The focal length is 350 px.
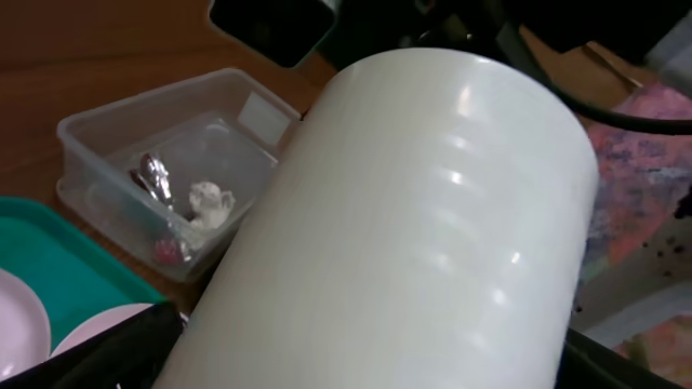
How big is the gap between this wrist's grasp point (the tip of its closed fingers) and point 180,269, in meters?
0.354

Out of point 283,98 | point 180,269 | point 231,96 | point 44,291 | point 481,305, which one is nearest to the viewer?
point 481,305

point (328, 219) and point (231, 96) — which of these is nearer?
point (328, 219)

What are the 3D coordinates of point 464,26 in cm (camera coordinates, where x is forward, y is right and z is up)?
(12.8, 4.3, 6.2)

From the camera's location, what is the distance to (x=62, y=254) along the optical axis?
34.7 cm

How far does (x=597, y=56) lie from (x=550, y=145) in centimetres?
89.2

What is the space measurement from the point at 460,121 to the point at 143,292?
1.270 ft

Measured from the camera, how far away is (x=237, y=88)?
58.6 centimetres

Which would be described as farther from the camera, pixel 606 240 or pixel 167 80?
pixel 606 240

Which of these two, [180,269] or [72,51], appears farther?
[72,51]

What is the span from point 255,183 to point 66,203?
24.7 cm

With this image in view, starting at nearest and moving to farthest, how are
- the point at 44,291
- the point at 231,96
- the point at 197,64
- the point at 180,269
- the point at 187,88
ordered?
the point at 44,291 → the point at 180,269 → the point at 187,88 → the point at 231,96 → the point at 197,64

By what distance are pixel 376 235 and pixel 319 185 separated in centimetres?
1.7

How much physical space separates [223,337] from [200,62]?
2.601ft

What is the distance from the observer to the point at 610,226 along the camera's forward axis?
0.841m

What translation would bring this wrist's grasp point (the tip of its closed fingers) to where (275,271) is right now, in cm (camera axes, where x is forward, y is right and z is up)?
(-3.2, -1.2, 2.0)

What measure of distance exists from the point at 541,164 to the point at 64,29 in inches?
25.32

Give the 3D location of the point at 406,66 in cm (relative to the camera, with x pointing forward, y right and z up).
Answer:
(8.1, 1.3, 3.0)

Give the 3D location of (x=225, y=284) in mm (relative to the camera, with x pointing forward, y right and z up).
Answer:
(69, -24, -17)

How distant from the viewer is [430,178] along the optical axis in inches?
2.66

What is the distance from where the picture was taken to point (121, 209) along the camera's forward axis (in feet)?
1.206

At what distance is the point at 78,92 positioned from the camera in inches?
19.77

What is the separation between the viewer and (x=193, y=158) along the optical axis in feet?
1.736

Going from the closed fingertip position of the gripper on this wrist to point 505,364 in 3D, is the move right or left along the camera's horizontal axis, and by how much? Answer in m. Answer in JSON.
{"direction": "right", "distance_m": 0.027}

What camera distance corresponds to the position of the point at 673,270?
0.975ft

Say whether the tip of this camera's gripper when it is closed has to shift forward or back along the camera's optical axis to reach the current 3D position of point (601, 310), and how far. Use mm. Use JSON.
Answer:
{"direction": "forward", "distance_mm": 241}

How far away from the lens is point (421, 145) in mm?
71
